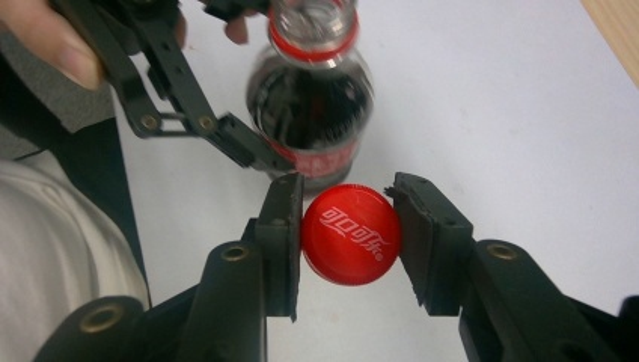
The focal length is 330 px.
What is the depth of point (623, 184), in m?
0.294
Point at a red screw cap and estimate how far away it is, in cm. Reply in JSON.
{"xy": [350, 233], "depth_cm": 8.7}
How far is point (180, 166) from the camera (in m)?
0.291
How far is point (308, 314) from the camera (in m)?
0.260
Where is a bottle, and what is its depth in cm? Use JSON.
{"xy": [312, 106], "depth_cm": 13.2}
